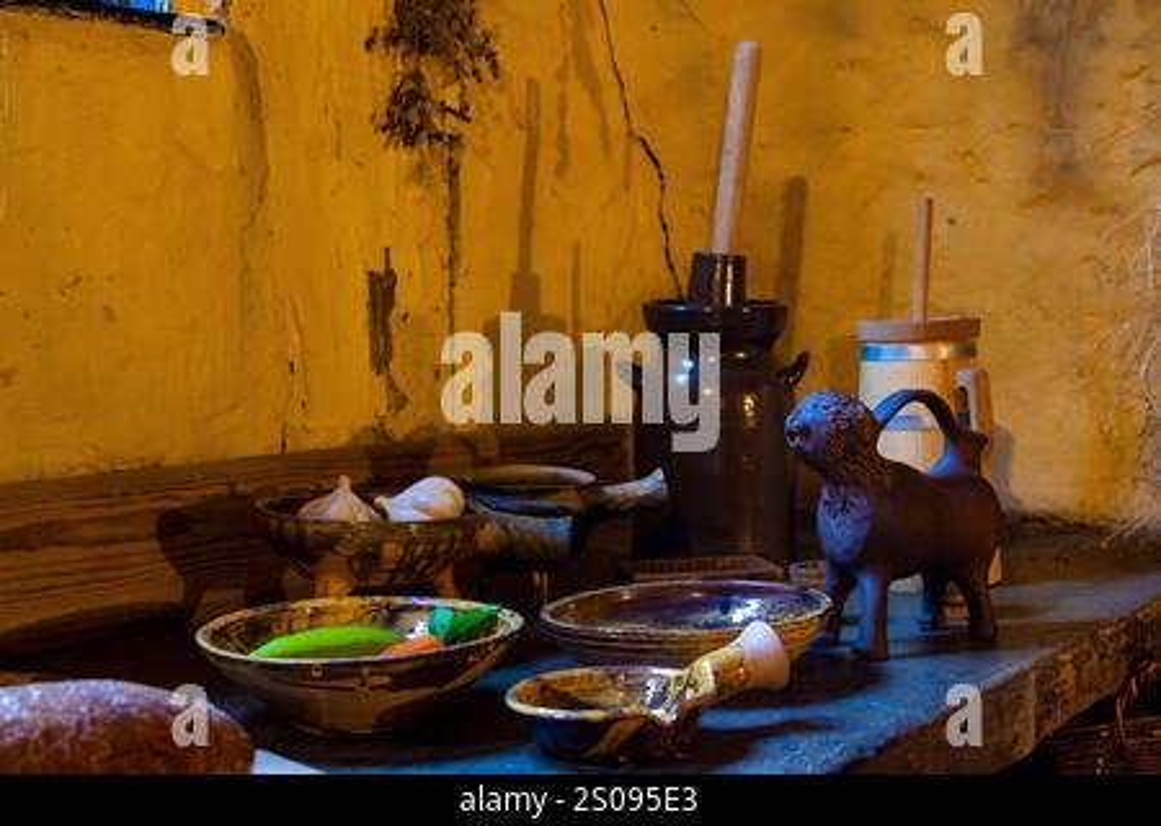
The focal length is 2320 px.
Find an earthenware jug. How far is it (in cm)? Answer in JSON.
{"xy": [749, 427], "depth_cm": 233.4}
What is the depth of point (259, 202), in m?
2.259
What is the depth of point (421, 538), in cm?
198.4
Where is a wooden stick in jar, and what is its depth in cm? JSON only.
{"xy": [736, 145], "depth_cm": 242.4}
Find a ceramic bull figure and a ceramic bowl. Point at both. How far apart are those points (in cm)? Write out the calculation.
Ceramic bull figure: pixel (899, 514), depth ≈ 203.9 cm
Ceramic bowl: pixel (352, 677), depth ≈ 174.2 cm
Gap in the image plane ≈ 46.4 cm
Depth gap = 203.9 - 174.2 = 29.7 cm
Total distance = √(gap in the image plane² + depth gap²) = √(46.4² + 29.7²) = 55.1 cm
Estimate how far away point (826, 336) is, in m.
2.868
